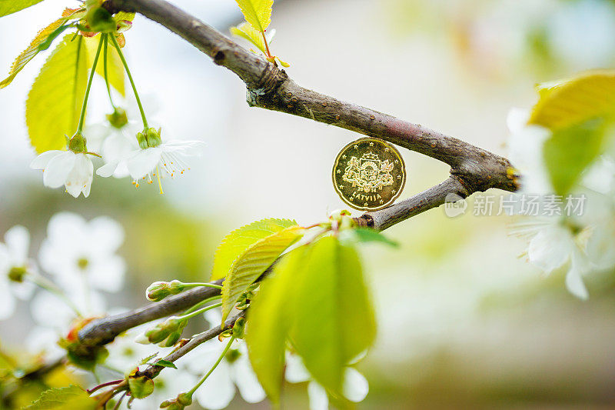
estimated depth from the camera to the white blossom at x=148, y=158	16.9 centimetres
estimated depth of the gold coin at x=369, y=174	17.3 centimetres
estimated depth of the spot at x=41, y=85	17.7 centimetres
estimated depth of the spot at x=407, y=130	15.7 centimetres
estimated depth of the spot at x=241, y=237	16.1 centimetres
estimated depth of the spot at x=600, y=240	13.8 centimetres
